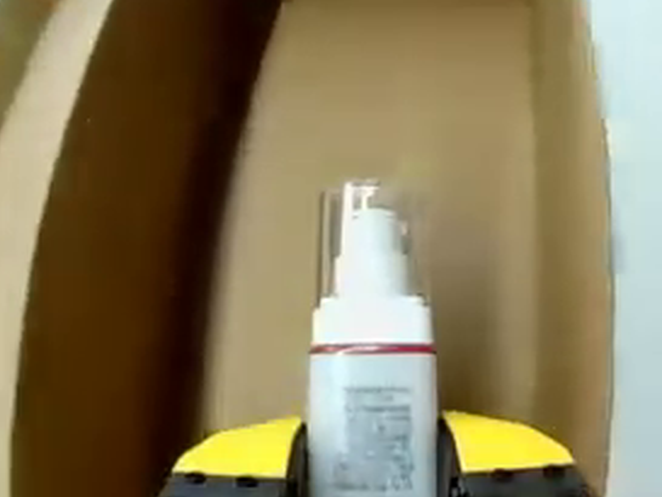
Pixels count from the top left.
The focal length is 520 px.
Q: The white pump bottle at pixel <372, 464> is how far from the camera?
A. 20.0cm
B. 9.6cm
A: B
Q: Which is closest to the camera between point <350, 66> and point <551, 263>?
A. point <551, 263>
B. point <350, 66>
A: A
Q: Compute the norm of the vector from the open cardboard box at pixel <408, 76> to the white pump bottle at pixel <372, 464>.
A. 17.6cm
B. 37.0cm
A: A
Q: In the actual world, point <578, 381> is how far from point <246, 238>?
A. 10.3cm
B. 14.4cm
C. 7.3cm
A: B
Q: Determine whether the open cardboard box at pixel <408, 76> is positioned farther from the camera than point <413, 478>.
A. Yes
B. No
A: A
